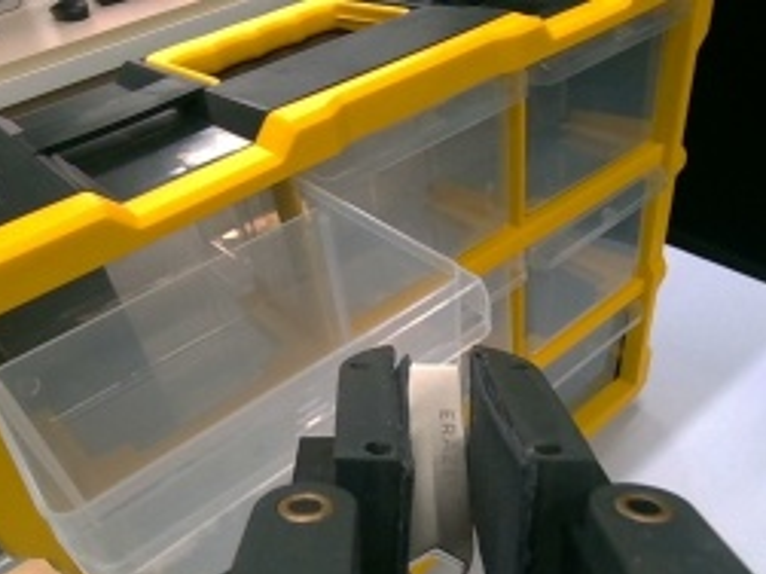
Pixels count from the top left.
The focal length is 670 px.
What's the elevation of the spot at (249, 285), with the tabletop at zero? Approx. 27.1 centimetres
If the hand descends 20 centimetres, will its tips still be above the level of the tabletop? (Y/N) Y
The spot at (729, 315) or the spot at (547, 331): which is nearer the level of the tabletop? The spot at (729, 315)
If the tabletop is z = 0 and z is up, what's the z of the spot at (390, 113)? Approx. 29.7 centimetres
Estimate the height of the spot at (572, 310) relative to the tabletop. Approx. 12.9 centimetres
